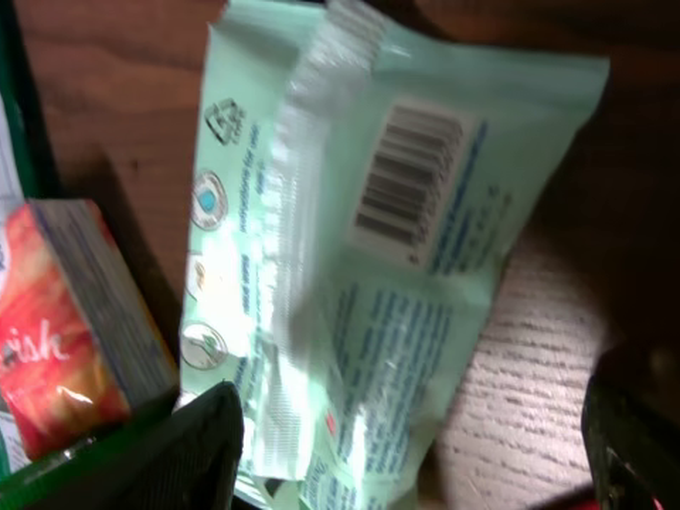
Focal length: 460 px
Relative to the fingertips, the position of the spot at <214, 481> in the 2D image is lower.
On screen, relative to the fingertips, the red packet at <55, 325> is higher.
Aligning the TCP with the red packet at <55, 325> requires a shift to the left.
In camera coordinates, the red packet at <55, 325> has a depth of 136 millimetres.
